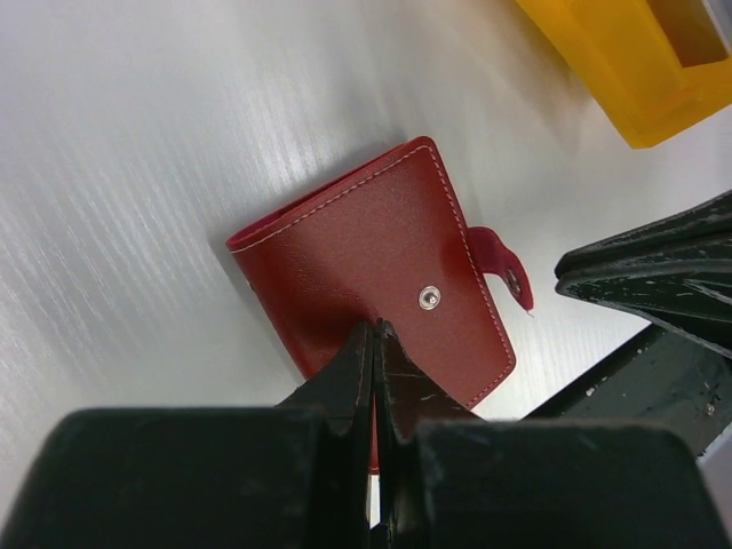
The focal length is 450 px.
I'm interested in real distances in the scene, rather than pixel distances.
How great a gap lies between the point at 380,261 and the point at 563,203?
0.114 metres

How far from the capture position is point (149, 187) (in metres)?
0.128

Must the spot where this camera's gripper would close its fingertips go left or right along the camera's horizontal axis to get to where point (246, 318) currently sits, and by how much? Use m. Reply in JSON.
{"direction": "left", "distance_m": 0.043}

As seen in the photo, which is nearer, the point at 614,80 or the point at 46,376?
the point at 46,376

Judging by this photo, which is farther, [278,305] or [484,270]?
[484,270]

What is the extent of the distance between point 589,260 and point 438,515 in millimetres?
134

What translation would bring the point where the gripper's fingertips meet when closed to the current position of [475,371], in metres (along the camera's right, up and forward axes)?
(0.039, -0.018, 0.023)

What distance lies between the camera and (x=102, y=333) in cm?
12.9

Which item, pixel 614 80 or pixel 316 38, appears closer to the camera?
pixel 316 38

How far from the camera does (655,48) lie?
6.29 inches

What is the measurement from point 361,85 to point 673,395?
0.278m

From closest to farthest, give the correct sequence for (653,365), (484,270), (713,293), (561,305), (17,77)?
1. (17,77)
2. (713,293)
3. (484,270)
4. (561,305)
5. (653,365)

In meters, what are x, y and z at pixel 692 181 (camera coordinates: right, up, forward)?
(0.190, 0.056, 0.261)

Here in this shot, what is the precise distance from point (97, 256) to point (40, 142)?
0.032m

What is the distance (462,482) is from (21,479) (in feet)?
0.488

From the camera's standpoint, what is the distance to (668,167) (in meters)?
0.248

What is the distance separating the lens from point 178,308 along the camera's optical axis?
138 mm

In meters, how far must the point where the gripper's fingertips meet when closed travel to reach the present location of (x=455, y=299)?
0.033

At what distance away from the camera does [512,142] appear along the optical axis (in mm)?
190

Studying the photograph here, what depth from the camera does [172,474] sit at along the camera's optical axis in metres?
0.031

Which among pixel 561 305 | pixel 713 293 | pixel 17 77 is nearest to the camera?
pixel 17 77

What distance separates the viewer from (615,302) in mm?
149

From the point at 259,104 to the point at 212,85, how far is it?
0.048 feet

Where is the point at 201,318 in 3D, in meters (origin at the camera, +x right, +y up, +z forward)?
(-0.054, -0.014, 0.142)

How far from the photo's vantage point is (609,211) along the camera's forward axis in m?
0.230

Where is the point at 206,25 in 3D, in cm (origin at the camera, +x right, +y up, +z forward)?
(-4.8, 7.2, 12.8)

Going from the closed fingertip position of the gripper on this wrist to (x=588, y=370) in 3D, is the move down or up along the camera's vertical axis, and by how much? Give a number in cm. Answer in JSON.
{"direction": "down", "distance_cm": 3.3}
